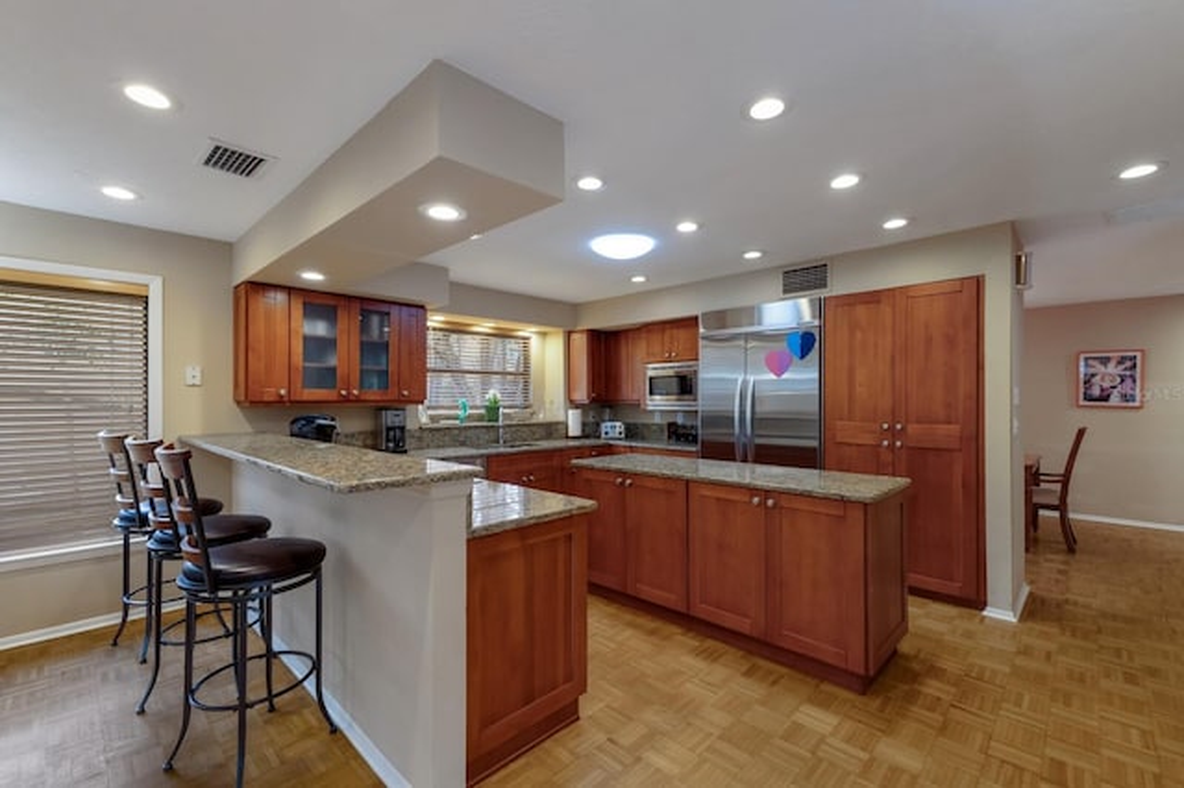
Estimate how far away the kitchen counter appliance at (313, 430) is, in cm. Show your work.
Edges: (288, 425), (337, 429)
Physical span ≈ 34.3 cm
Span in the image = √((337 - 288)² + (429 - 425)²) = 49 px
Focal length ≈ 510 px
Distance from the camera = focal length × physical span / span in the image = 510 × 34.3 / 49 = 357.0 cm
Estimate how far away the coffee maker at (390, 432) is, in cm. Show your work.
Edges: (391, 406), (392, 452)
Physical span ≈ 37.9 cm
Span in the image = √((392 - 391)² + (452 - 406)²) = 46 px
Distance from the camera = focal length × physical span / span in the image = 510 × 37.9 / 46 = 420.2 cm
